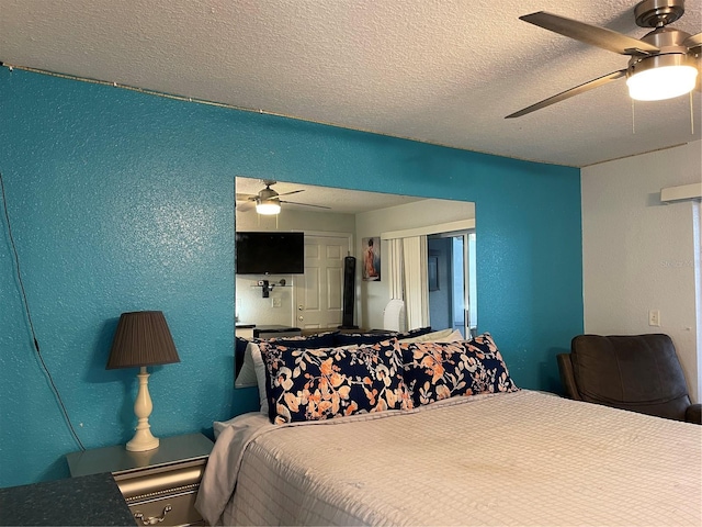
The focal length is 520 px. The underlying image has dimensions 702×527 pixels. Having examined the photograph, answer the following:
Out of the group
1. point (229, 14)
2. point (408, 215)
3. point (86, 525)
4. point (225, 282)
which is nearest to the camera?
point (86, 525)

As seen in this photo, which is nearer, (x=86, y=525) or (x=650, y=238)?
(x=86, y=525)

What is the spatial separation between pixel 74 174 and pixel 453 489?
6.56 feet

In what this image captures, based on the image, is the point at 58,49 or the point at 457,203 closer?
the point at 58,49

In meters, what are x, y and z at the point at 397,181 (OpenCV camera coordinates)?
(0.29, -0.51, 3.23)

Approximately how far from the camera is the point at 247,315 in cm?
271

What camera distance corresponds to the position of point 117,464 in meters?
2.08

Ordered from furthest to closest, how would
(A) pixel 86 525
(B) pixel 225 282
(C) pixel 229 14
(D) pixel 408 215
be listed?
(D) pixel 408 215 > (B) pixel 225 282 > (C) pixel 229 14 > (A) pixel 86 525

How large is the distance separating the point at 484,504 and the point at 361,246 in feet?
6.10

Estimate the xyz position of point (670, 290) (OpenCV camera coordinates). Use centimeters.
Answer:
(219, 18, 355)

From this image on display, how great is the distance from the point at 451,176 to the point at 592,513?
2.41m

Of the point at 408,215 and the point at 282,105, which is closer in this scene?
the point at 282,105

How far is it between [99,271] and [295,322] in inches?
40.5

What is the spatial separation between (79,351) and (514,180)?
299cm

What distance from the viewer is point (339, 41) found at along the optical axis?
195 centimetres

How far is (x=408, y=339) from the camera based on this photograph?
3.18 m

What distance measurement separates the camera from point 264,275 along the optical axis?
109 inches

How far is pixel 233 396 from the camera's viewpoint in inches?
104

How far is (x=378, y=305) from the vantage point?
319 centimetres

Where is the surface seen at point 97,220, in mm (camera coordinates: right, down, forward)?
(-1137, -194, 2328)

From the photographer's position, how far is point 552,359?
3.93m

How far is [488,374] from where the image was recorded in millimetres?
2900

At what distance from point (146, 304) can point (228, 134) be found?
3.08ft
